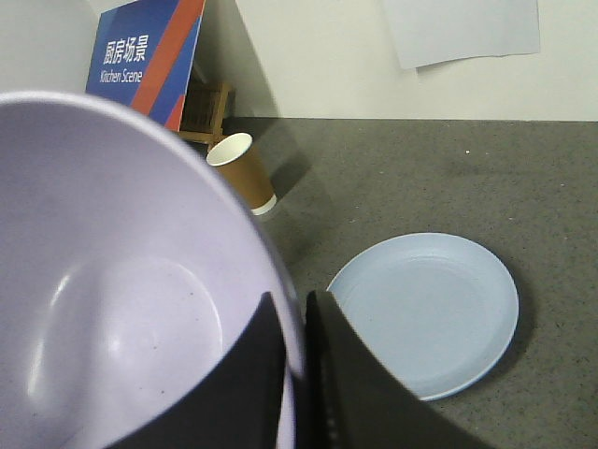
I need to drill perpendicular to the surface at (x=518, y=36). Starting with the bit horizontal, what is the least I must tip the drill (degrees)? 5
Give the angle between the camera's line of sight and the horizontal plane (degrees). 35
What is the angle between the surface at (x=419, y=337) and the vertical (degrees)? 88
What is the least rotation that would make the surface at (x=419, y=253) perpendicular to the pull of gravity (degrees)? 33
